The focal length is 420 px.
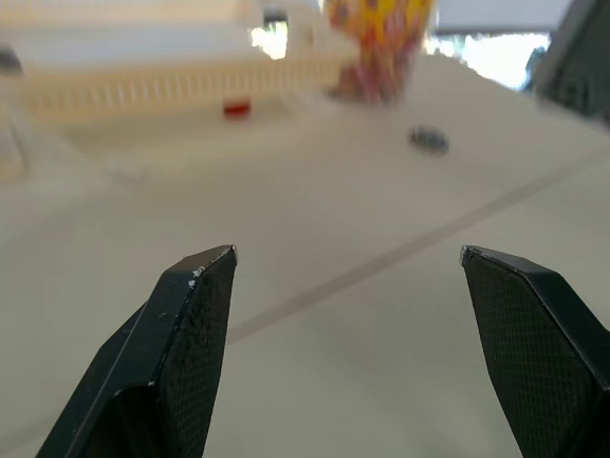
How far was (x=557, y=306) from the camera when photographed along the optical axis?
0.222ft

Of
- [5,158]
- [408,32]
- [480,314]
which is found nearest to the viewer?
[480,314]

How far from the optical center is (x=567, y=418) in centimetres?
6.2

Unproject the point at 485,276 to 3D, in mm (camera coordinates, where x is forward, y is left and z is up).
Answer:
(90, -39, -10)

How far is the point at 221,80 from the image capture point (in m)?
0.402

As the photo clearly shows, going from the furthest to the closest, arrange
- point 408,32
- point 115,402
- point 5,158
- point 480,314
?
1. point 408,32
2. point 5,158
3. point 480,314
4. point 115,402

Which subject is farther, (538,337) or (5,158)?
(5,158)

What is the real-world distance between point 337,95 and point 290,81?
0.118 meters

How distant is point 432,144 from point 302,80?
0.583 feet

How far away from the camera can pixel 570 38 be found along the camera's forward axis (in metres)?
0.965

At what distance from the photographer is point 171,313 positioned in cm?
6.6

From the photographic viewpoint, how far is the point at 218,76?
397 millimetres

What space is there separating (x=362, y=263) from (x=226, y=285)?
0.241 meters

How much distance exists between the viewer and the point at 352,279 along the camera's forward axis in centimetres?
31.0

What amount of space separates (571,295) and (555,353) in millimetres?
12

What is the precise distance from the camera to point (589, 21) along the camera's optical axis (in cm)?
92.6

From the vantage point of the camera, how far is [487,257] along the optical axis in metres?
0.090

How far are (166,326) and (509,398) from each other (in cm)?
6.4

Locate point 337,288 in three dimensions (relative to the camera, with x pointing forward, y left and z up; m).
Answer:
(0.302, -0.024, -0.043)

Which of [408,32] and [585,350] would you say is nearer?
[585,350]

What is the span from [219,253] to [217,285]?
0.40 inches

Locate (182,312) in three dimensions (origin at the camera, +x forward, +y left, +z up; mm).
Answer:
(66, 19, -13)
